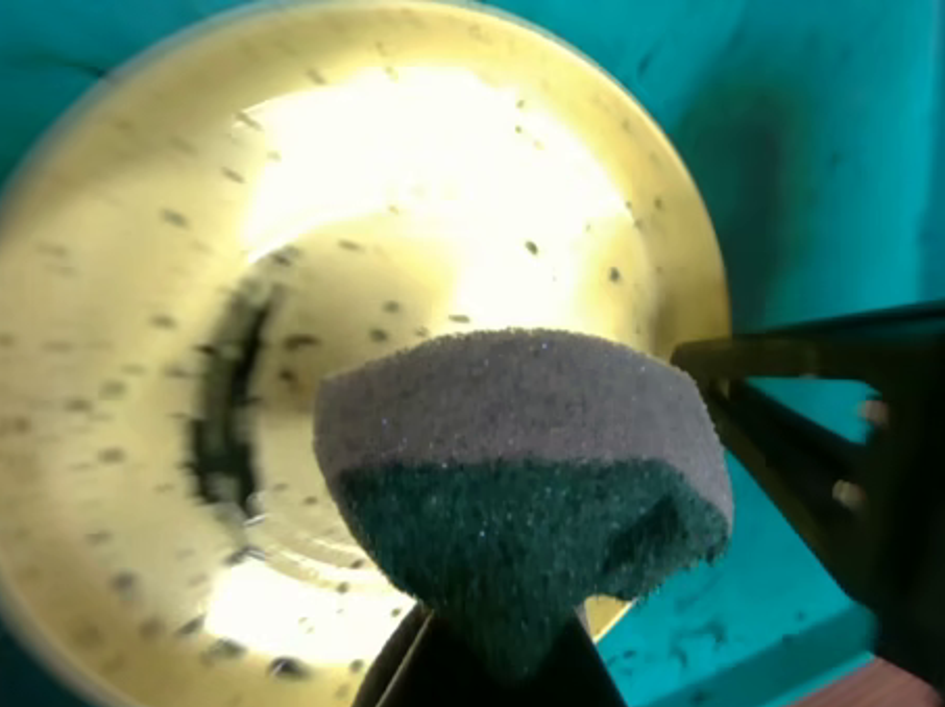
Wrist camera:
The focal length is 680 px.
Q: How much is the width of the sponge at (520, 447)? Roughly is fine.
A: 4cm
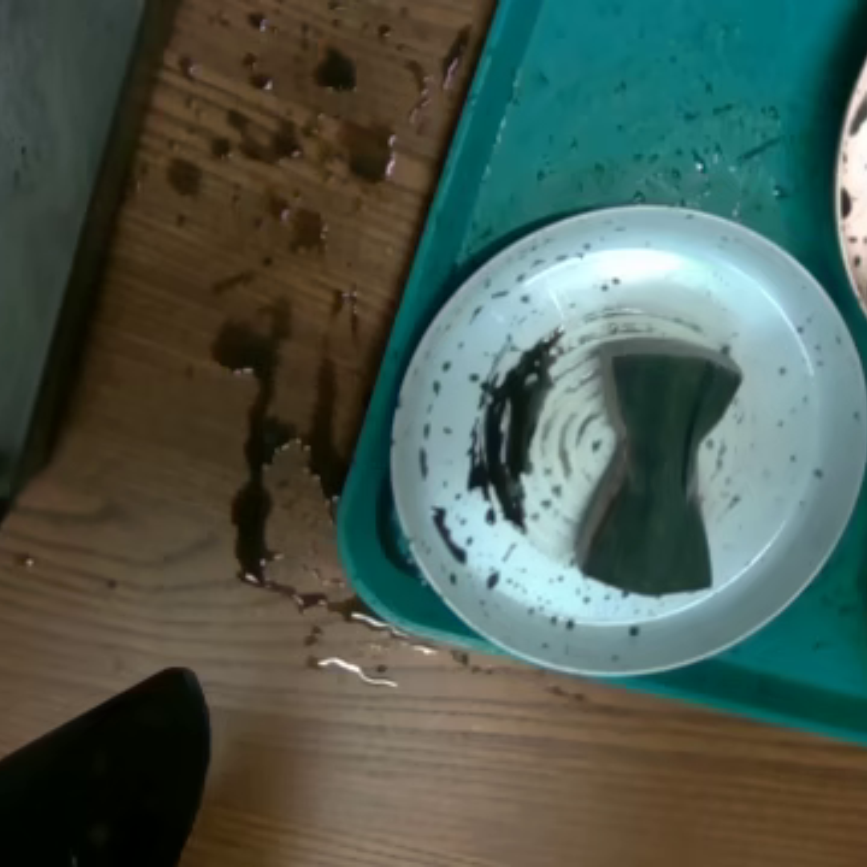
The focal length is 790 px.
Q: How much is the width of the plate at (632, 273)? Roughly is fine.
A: 19cm
